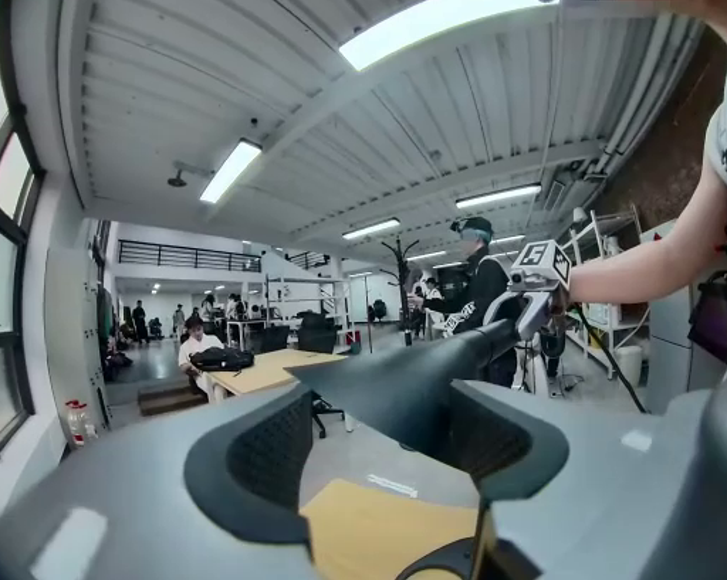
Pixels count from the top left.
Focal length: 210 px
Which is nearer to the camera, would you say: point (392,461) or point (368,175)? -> point (392,461)
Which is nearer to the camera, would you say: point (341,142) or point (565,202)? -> point (341,142)
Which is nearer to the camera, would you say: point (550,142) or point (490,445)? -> point (490,445)
